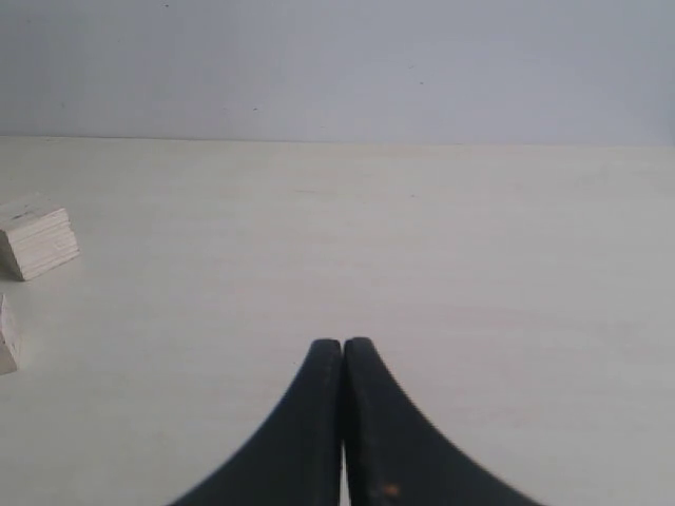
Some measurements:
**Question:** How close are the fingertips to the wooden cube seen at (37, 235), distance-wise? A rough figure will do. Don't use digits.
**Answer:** Sixteen inches

